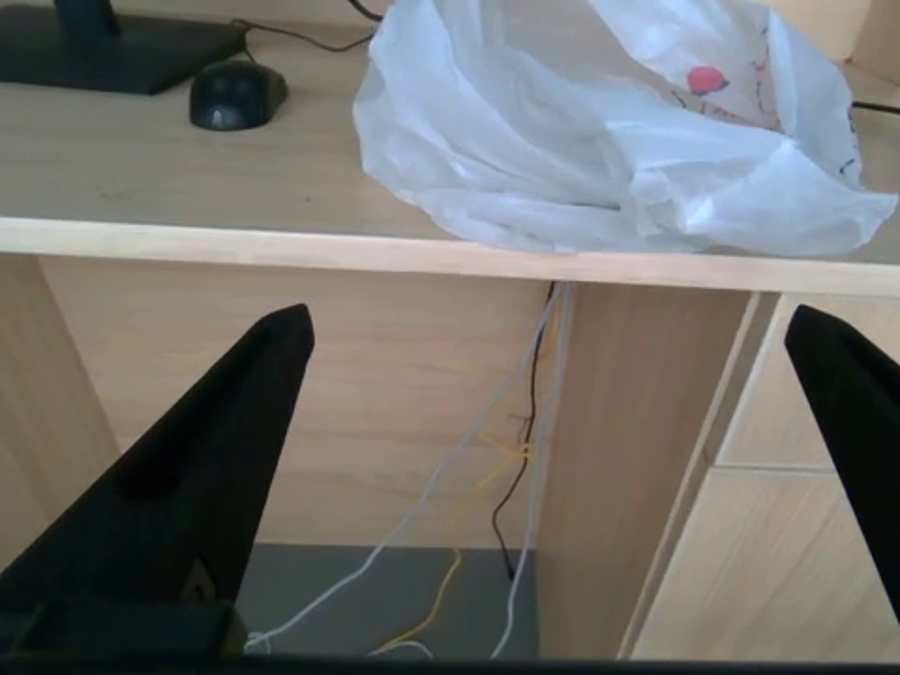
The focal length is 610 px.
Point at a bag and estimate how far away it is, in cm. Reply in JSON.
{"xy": [604, 122], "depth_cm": 20.9}
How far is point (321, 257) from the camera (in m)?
0.292
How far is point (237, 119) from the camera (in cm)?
39.2
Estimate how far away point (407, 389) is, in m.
0.956
